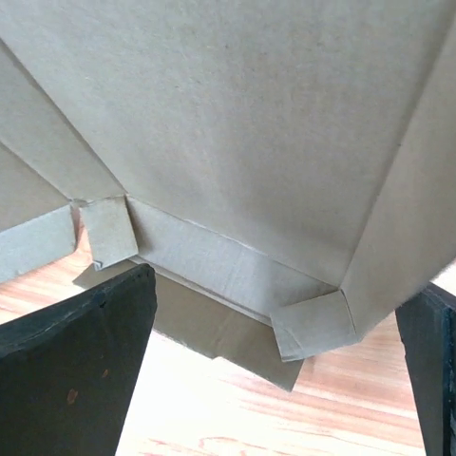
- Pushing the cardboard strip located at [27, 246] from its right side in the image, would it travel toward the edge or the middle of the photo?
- The edge
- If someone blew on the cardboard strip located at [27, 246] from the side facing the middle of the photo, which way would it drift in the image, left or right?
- Left
